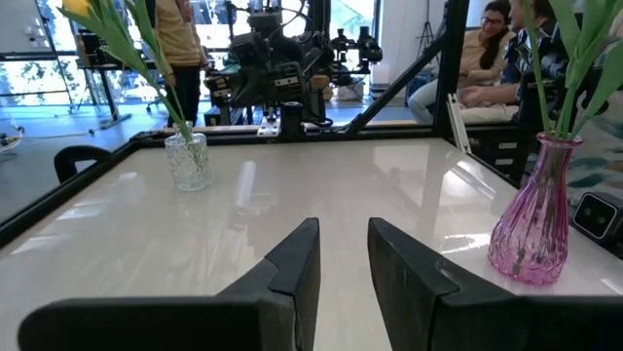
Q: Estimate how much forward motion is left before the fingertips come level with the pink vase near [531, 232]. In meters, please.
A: 0.180m
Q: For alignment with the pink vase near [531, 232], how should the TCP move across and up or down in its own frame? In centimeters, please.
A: 20.6cm right and 10.2cm down
